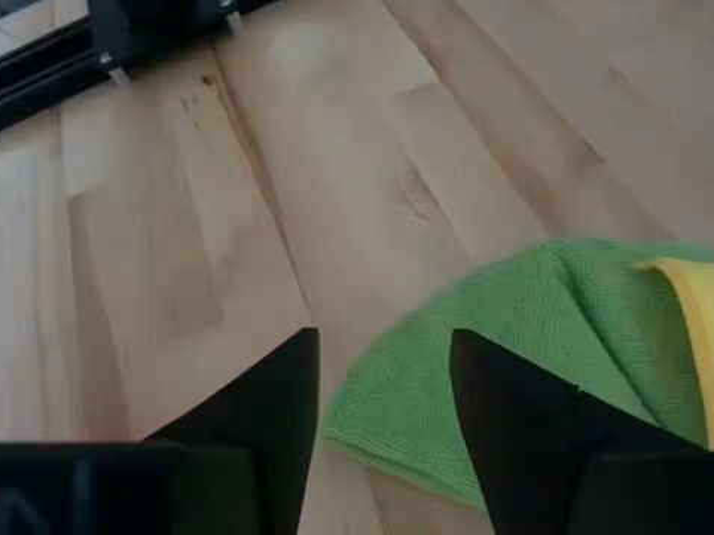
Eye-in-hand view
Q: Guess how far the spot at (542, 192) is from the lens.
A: Roughly 10.7 in from the viewpoint.
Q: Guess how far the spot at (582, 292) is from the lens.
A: Roughly 8.0 in from the viewpoint.
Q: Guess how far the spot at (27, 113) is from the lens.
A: Roughly 16.1 in from the viewpoint.
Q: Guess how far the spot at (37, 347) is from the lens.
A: Roughly 11.5 in from the viewpoint.
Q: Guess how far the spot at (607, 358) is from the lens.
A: Roughly 7.5 in from the viewpoint.
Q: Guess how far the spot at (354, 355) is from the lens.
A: Roughly 9.7 in from the viewpoint.
